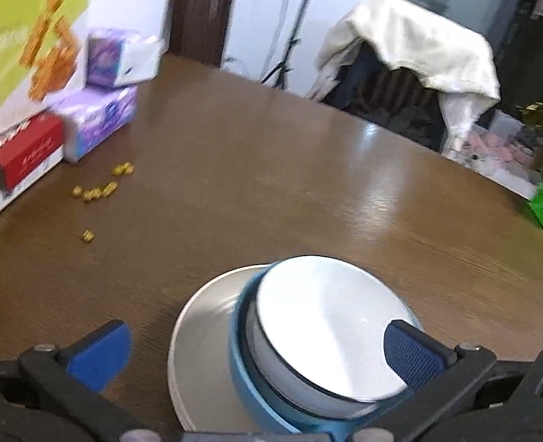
i need the depth for the pale plate at pixel column 202, row 340
In millimetres, please. Just the number.
292

Which is at less depth: the table at pixel column 314, row 169 or the white bowl at pixel column 325, row 324?
white bowl

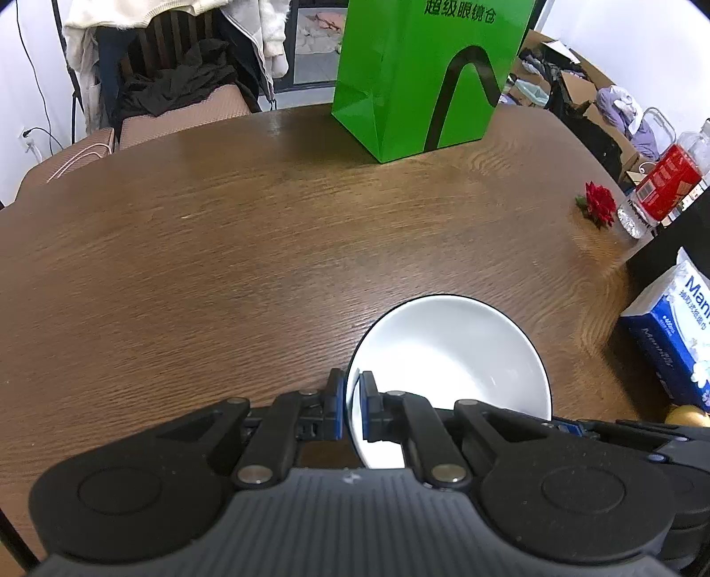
i need the depth for the white bowl at pixel column 453, row 356
In millimetres, please. Just the number.
191

Which is at less depth: the surface at column 262, row 54 or the green paper bag at pixel column 427, row 76?
green paper bag at pixel column 427, row 76

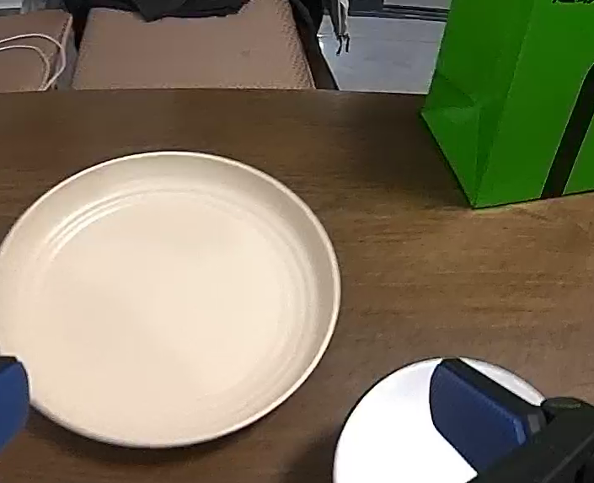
i need the depth for the plate at pixel column 164, row 295
In millimetres, please. Just the number.
362

